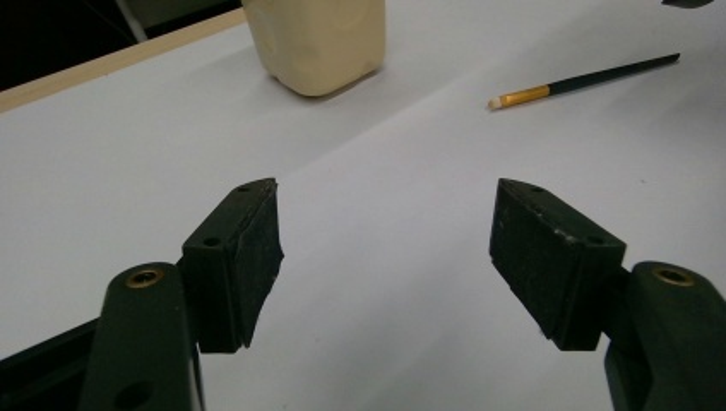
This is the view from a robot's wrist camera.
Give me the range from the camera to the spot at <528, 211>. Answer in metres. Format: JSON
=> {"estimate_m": 0.087}
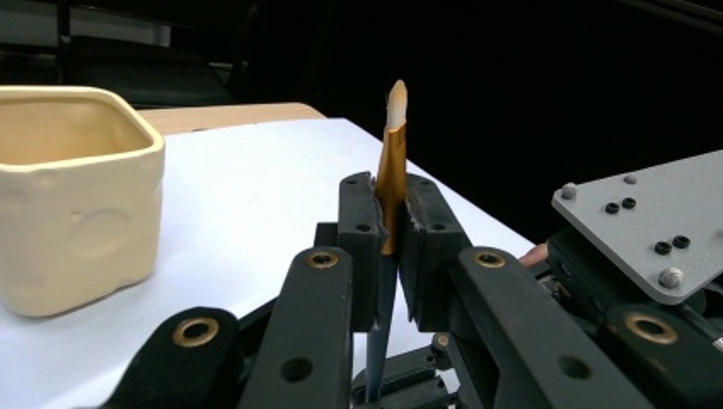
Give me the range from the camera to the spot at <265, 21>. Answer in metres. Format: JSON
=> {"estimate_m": 1.007}
